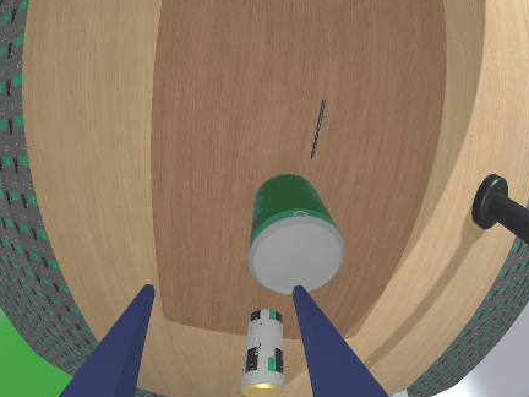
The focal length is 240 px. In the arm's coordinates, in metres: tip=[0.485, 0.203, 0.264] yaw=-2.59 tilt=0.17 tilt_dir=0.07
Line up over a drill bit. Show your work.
Drill bit: pixel (318, 126)
Spot straight below the gripper: (247, 181)
Gap right in the image ≈ 0.074 m
Gap up in the image ≈ 0.066 m
Image right, in the arm's axes = (cos(yaw), sin(yaw)) = (cos(-2.59), sin(-2.59)) = (-0.852, -0.524)
Image up, in the arm's axes = (-sin(yaw), cos(yaw)) = (0.524, -0.852)
Move = gap right × image right + gap up × image up = 0.074 × (-0.852, -0.524) + 0.066 × (0.524, -0.852) = (-0.028, -0.095) m
Goal = tip + move = (0.485, 0.203) + (-0.028, -0.095) = (0.457, 0.108) m
Distance to move = √((-0.028)² + (-0.095)²) = 0.099 m
Lined up to begin with (within 0.02 m)? 0.099 ≥ 0.02, so no
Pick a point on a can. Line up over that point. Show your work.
Can: pixel (293, 237)
Spot straight below the gripper: (247, 181)
Gap right in the image ≈ 0.039 m
Gap up in the image ≈ -0.001 m
Image right, in the arm's axes = (cos(yaw), sin(yaw)) = (cos(-2.59), sin(-2.59)) = (-0.852, -0.524)
Image up, in the arm's axes = (-sin(yaw), cos(yaw)) = (0.524, -0.852)
Move = gap right × image right + gap up × image up = 0.039 × (-0.852, -0.524) + (-0.001) × (0.524, -0.852) = (-0.034, -0.020) m
Goal = tip + move = (0.485, 0.203) + (-0.034, -0.020) = (0.451, 0.183) m
Distance to move = √((-0.034)² + (-0.020)²) = 0.039 m
Lined up to begin with (within 0.02 m)? 0.039 ≥ 0.02, so no
